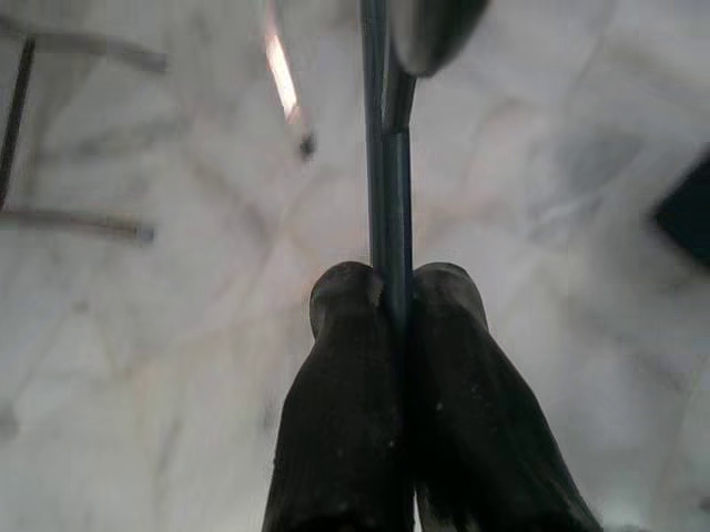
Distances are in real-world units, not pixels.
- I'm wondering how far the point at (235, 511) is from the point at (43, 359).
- roughly 46.1 cm
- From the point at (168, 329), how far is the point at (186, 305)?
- roughly 5.3 cm
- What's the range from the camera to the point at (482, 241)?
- roughly 71.7 cm
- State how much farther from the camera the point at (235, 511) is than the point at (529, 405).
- roughly 58.2 cm
